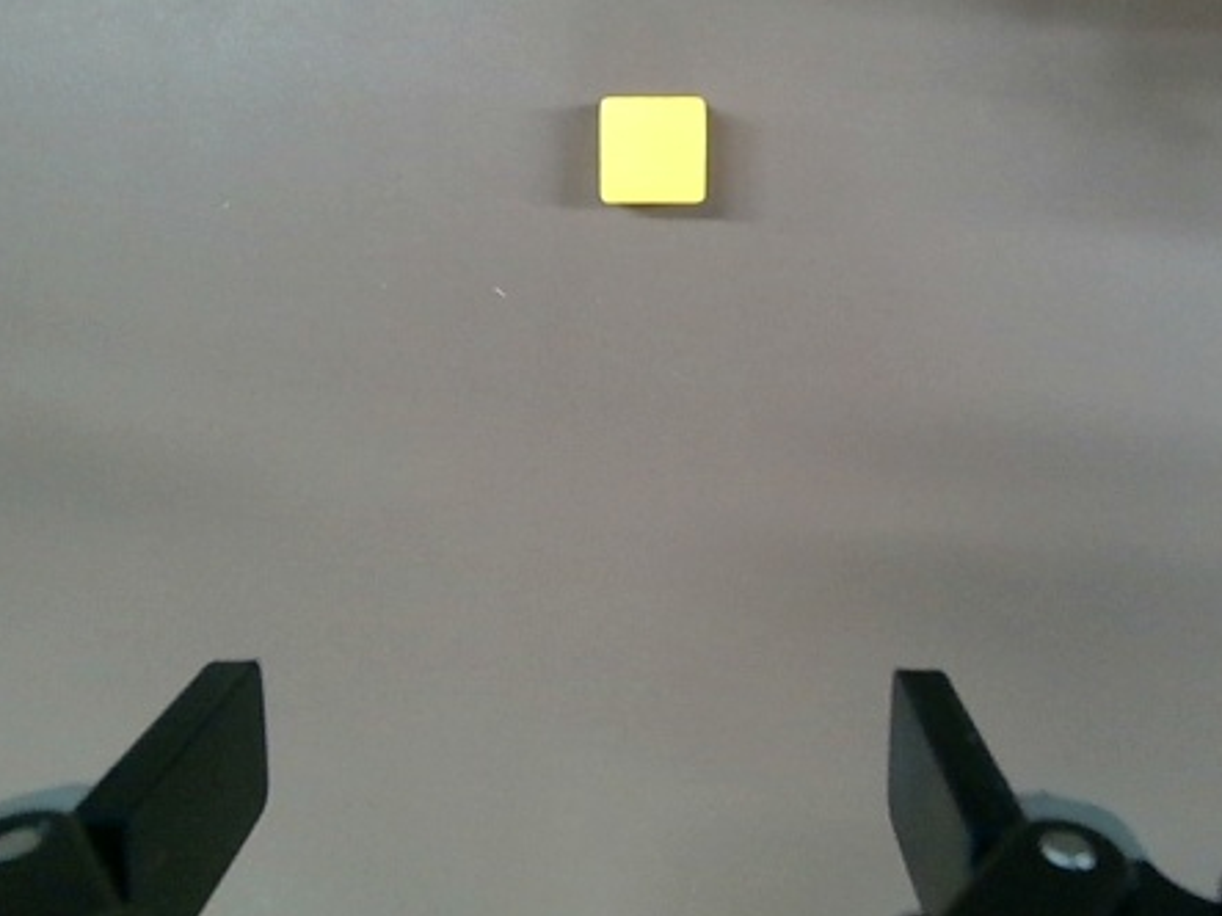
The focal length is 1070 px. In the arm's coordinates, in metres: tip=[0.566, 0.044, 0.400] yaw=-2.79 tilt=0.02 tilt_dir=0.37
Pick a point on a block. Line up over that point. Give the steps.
Block: at (655, 153)
Where the gripper would land: (642, 331)
Error right in the image: about 0.008 m
Error up in the image: about 0.092 m
Image right, in the arm's axes = (cos(yaw), sin(yaw)) = (cos(-2.79), sin(-2.79)) = (-0.939, -0.344)
Image up, in the arm's axes = (-sin(yaw), cos(yaw)) = (0.344, -0.939)
Move = error right * image right + error up * image up = 0.008 * (-0.939, -0.344) + 0.092 * (0.344, -0.939) = (0.024, -0.089) m
New position = tip + move = (0.566, 0.044) + (0.024, -0.089) = (0.590, -0.045) m
Length of the move = sqrt(0.024^2 + (-0.089)^2) = 0.092 m
Already lined up (within 0.02 m)? 0.092 >= 0.02, so no
